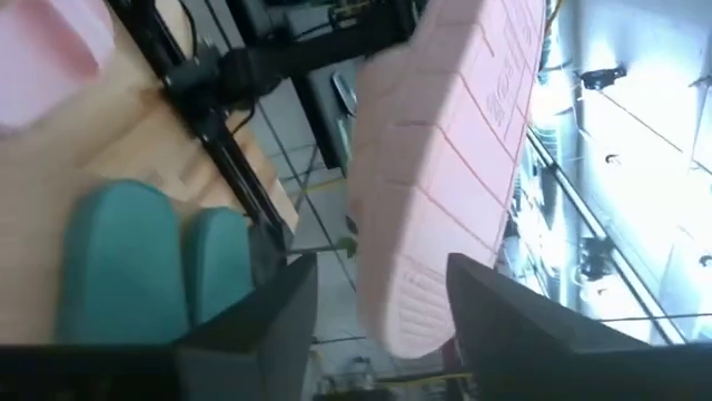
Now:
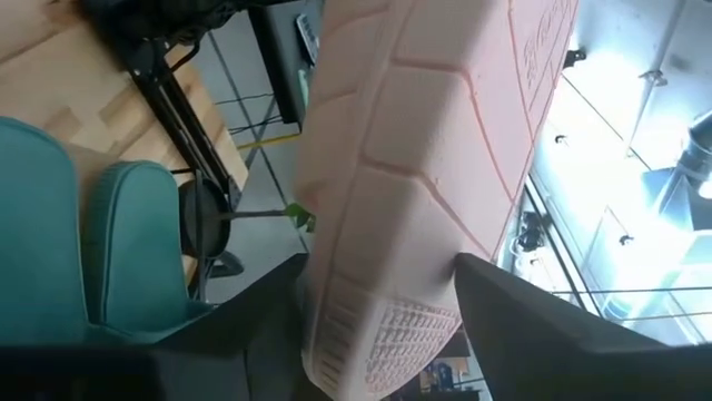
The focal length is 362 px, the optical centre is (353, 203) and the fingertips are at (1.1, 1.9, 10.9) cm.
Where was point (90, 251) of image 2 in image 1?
[187, 279]
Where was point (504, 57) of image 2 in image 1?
[469, 111]
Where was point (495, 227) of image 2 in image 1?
[493, 226]
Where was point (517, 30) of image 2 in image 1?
[476, 94]
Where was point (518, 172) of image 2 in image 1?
[505, 183]
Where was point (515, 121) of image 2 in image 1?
[492, 150]
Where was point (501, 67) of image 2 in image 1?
[467, 117]
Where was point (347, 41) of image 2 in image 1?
[375, 111]
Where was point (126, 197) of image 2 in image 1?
[211, 235]
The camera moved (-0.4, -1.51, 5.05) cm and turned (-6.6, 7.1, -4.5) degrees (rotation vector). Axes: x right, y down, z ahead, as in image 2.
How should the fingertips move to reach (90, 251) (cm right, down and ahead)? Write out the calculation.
In image 1: (187, 279)
Lens distortion: small
With the camera's turn undone = (187, 279) rotated by (6.6, -7.1, 4.5) degrees = (128, 224)
Disparity in x = 128 - 90 = 38 px
Pixels from centre = 128 - 353 = -225 px
Depth = (focal length × move right - pixels from centre × move ahead) / disparity = (362 × (-0.4) - (-225) × 5.05) / 38 = (-144.8 - (-1136.25)) / 38 = 991.45 / 38 = 26.1 cm
Right of the camera ≈ -19.2 cm
Down from the camera ≈ 3.5 cm
From the fingertips = (right, down, depth) - fingertips = (-19.2, 3.5, 26.1) - (1.1, 1.9, 10.9) = (-20.3, 1.6, 15.2) cm
Between the fingers? no
